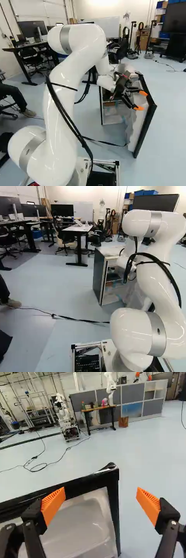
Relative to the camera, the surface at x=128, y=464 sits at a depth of 1.52 metres.
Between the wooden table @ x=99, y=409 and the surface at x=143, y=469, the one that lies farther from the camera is the wooden table @ x=99, y=409.
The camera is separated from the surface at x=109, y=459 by 1.75 metres.
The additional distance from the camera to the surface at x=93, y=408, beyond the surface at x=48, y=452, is 0.55 metres.
